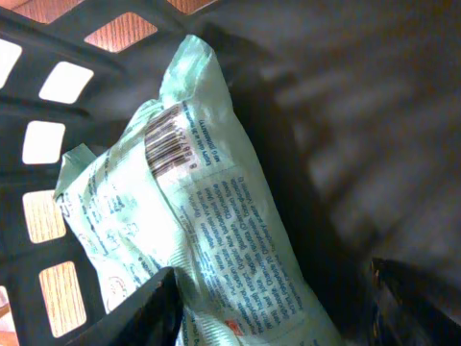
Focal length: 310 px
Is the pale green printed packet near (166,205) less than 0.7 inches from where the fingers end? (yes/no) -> no
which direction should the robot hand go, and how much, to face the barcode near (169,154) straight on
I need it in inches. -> 1.0 inches to the left, 1.5 inches up
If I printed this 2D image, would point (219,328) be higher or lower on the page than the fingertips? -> lower
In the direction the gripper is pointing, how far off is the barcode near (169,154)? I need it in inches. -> 0.4 inches
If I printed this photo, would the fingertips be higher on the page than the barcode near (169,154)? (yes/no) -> no
